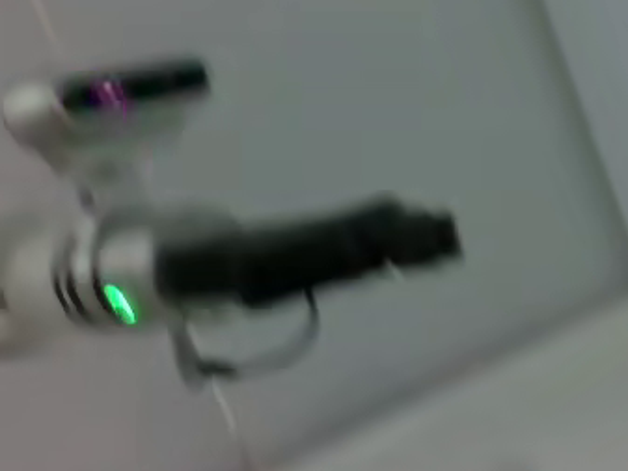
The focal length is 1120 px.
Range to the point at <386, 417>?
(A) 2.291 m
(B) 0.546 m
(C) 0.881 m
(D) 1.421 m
C
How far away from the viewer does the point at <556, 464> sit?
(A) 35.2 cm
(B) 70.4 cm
B
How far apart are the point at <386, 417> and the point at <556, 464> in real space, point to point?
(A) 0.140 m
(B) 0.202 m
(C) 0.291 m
B
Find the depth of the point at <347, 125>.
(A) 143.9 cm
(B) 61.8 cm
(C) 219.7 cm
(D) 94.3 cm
D
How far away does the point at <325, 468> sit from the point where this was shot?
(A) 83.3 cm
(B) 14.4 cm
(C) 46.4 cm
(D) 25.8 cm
A
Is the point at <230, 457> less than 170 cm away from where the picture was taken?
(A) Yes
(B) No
A
